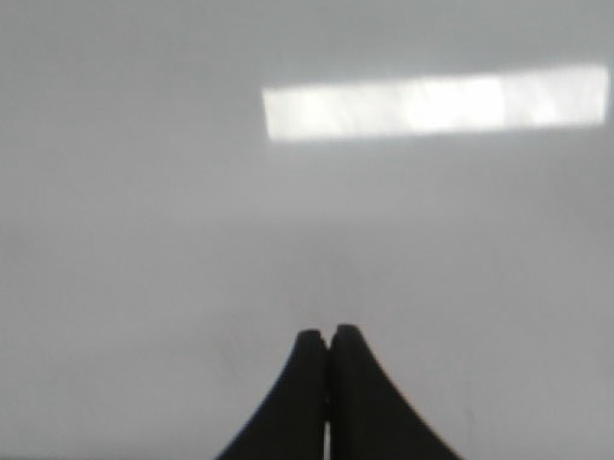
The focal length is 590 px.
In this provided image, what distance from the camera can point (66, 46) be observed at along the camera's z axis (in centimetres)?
23.2

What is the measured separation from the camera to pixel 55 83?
231 mm

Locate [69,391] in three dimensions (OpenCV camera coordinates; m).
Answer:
(-0.083, 0.056, 0.213)

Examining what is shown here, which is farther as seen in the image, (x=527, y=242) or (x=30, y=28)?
(x=30, y=28)

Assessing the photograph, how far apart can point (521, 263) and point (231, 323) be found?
10.7 cm

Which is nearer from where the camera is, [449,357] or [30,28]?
[449,357]

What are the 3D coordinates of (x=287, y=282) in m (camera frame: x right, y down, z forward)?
(-0.007, 0.019, 0.218)

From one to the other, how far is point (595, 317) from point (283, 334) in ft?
0.36

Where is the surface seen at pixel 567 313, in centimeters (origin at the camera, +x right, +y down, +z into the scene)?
(9.3, 3.0, 20.8)

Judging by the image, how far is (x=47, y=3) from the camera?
23.2 cm

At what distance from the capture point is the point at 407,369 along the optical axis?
0.21m

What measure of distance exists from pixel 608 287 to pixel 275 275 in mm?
120

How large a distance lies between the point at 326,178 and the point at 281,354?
0.07 m

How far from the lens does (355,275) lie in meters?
0.22

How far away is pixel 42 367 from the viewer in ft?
0.71

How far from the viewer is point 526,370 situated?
0.21 metres

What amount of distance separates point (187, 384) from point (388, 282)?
80mm

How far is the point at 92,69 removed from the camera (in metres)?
0.23

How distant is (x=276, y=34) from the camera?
8.85 inches
